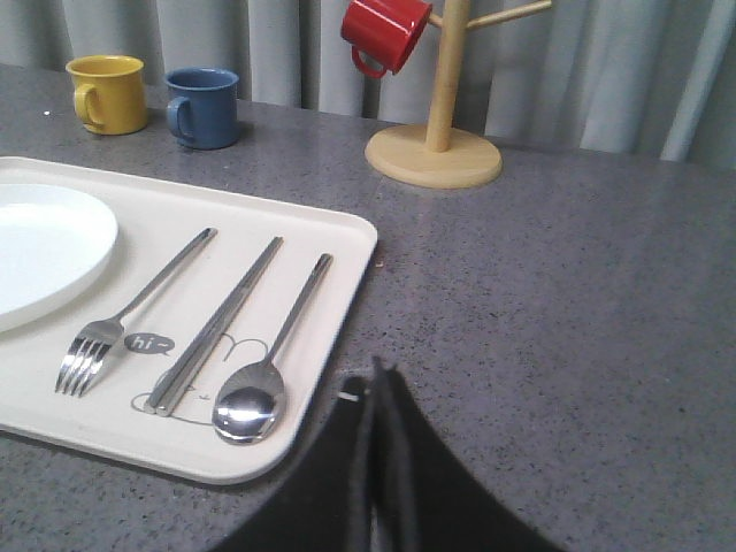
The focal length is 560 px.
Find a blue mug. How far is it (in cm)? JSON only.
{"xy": [202, 106], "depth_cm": 57.6}
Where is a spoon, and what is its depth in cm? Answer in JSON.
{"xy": [251, 399], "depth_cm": 30.8}
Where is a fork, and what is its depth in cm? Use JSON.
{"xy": [98, 336], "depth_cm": 33.6}
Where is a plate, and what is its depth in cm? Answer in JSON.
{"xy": [58, 230], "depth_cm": 44.7}
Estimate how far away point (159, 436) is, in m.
0.297
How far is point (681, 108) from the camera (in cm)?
63.4
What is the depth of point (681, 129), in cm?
64.2
